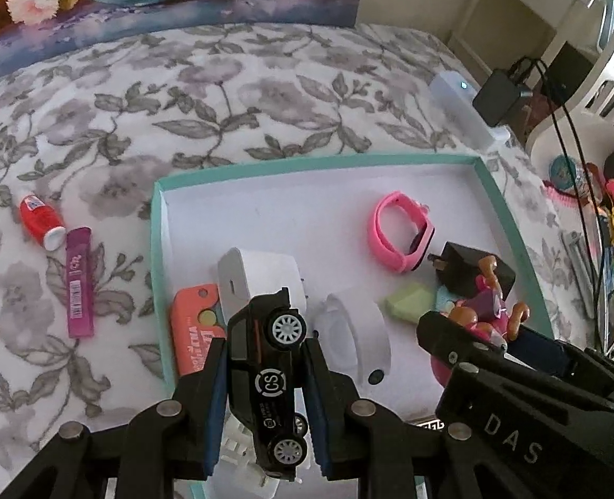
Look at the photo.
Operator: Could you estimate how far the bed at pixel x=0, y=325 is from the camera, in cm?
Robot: 15.5
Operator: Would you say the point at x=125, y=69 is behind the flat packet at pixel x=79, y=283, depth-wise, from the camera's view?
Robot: Yes
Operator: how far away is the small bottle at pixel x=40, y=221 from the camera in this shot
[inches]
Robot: 7.0
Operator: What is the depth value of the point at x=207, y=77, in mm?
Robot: 291
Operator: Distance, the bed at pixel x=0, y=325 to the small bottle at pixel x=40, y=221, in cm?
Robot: 8.9
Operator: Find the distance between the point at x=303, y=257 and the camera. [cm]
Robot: 22.6
